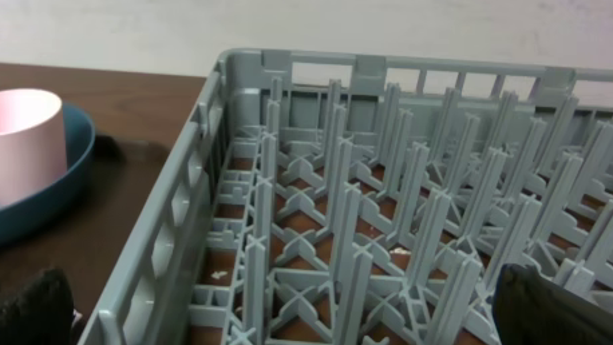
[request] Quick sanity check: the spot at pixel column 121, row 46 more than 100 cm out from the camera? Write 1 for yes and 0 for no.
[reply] 0
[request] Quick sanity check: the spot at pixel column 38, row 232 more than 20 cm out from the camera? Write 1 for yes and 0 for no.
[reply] 1
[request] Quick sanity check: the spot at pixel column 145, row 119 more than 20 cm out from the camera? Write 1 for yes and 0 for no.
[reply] 1
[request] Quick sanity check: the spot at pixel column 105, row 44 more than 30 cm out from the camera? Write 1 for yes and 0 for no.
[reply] 1
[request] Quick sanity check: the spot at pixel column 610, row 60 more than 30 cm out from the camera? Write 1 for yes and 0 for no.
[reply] 1
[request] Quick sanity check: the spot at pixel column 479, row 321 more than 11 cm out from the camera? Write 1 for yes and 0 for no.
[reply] 1
